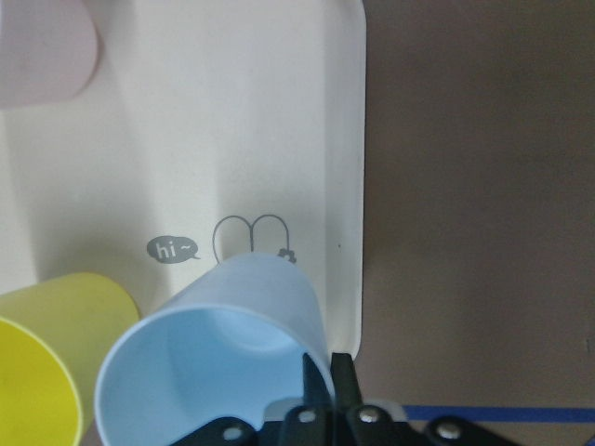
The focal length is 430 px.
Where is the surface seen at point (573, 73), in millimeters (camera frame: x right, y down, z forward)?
(134, -74, 210)

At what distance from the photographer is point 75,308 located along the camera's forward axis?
0.194 meters

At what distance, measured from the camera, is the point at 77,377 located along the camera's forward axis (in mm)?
169

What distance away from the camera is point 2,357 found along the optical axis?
0.686 ft

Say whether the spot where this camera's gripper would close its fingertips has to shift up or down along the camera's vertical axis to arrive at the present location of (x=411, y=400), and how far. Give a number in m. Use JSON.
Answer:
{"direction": "down", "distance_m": 0.047}

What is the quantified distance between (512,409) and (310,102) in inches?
8.32

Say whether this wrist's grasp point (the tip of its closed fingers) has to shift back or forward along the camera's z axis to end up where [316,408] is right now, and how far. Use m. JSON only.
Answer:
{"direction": "back", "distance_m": 0.044}

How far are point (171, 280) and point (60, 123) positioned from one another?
0.101m

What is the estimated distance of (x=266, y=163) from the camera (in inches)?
8.87

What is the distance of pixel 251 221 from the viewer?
0.233 metres

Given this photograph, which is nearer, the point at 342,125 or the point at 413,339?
the point at 342,125

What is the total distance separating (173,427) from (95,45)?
17.8 centimetres

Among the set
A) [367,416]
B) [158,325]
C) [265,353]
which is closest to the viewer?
[367,416]

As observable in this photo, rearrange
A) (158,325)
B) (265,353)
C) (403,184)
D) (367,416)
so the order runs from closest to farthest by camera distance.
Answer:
(367,416) → (158,325) → (265,353) → (403,184)

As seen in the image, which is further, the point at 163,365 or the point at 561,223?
the point at 561,223

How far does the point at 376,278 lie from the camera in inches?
9.38

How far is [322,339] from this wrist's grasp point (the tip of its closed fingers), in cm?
1.5

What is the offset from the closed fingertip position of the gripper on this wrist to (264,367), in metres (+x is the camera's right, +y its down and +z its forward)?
(-0.029, 0.008, 0.039)

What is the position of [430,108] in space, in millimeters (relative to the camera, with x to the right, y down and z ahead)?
(66, -59, 217)

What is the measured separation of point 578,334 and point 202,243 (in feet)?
0.710

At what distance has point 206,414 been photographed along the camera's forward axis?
0.172 meters

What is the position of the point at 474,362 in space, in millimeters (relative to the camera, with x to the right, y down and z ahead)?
(100, 79, 248)

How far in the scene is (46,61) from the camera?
168 millimetres

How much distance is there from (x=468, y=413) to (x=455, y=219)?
11.9 cm

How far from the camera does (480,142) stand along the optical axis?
220 millimetres

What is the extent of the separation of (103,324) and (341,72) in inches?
6.55

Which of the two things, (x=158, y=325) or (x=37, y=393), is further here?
(x=37, y=393)
